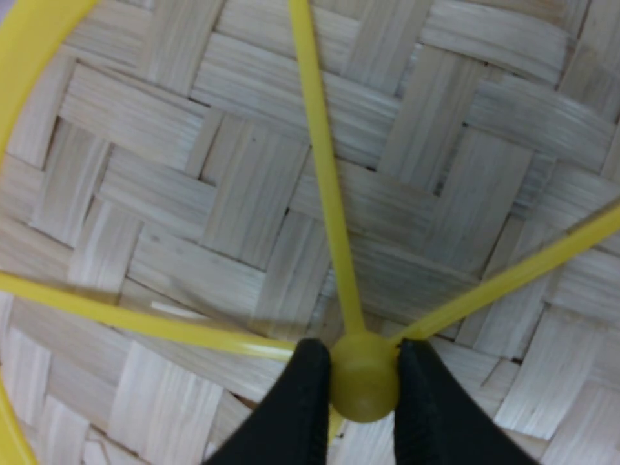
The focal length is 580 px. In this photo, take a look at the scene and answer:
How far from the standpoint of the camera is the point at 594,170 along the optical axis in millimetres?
107

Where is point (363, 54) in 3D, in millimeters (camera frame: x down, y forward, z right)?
(-34, 113, 10)

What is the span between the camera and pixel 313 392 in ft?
0.303

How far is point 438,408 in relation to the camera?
0.087 meters

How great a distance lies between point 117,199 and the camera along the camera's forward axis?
124mm

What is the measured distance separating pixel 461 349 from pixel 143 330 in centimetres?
6.6

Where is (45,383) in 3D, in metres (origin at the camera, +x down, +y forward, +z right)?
(0.034, 0.135, -0.059)

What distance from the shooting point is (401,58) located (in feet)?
0.367

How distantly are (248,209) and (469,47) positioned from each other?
53 mm

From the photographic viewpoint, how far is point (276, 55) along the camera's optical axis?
11.6cm

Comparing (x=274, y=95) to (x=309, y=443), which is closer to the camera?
(x=309, y=443)

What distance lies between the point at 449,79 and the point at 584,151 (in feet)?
0.095

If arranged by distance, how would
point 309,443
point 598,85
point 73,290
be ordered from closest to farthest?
point 309,443
point 598,85
point 73,290

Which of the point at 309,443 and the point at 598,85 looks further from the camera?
the point at 598,85

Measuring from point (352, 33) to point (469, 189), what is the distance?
3.8 centimetres

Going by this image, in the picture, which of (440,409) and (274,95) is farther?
(274,95)

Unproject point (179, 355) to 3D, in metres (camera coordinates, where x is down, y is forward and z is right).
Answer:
(0.026, 0.125, -0.027)

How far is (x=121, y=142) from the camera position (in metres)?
0.123

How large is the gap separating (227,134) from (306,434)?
6.3 cm

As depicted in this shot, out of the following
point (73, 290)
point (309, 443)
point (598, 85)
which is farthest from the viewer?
point (73, 290)

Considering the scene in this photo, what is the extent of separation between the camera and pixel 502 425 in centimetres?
11.7

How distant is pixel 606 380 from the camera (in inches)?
4.34
